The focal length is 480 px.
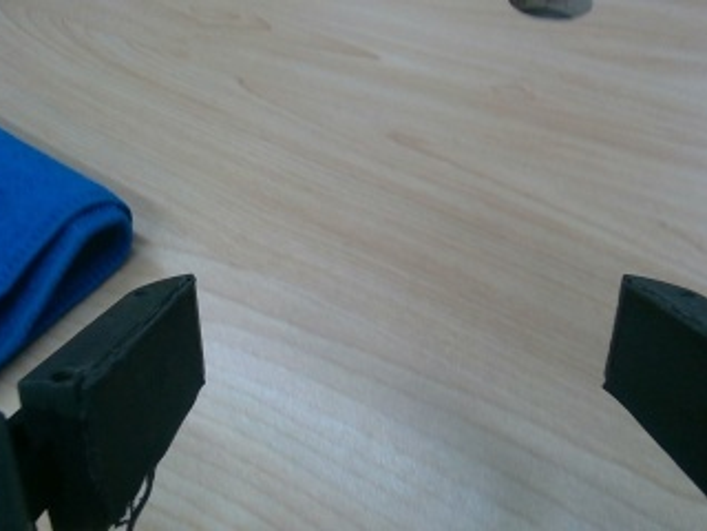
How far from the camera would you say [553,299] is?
16.7 centimetres

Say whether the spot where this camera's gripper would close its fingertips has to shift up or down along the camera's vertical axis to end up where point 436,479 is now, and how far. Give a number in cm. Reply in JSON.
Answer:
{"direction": "down", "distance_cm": 5.4}

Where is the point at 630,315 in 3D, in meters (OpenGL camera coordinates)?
(0.051, -0.009, -0.087)

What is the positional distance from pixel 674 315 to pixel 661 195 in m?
0.142

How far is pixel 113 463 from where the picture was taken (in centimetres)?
6.7

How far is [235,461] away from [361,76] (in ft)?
0.636

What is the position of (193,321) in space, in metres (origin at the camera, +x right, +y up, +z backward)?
(-0.031, -0.011, -0.094)

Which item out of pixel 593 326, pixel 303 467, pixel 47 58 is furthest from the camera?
pixel 47 58

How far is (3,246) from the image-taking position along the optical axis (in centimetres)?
16.0

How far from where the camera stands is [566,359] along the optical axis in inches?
6.05

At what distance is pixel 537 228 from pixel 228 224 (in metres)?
0.122

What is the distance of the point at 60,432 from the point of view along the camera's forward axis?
2.40 inches

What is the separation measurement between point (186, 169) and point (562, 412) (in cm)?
17.8

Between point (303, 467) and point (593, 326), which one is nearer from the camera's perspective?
point (303, 467)

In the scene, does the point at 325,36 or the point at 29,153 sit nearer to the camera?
the point at 29,153

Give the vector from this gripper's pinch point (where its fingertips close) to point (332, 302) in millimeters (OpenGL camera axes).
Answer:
(-19, -6, -59)

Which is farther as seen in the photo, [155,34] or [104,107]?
[155,34]

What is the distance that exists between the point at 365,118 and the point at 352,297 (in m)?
0.100

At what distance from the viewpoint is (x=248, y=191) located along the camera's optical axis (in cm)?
20.4

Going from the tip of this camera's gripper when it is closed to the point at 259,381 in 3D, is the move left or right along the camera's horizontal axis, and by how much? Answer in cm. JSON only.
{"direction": "left", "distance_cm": 4.1}

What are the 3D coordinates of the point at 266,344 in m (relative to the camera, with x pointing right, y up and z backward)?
(-0.029, -0.026, -0.163)

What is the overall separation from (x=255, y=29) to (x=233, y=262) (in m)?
0.169

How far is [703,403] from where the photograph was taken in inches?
2.82

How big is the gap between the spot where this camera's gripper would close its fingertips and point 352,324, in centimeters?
5.6

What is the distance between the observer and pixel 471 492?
133 millimetres

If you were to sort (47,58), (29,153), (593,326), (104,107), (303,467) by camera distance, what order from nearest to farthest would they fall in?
(303,467) < (593,326) < (29,153) < (104,107) < (47,58)

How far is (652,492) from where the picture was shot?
130 mm
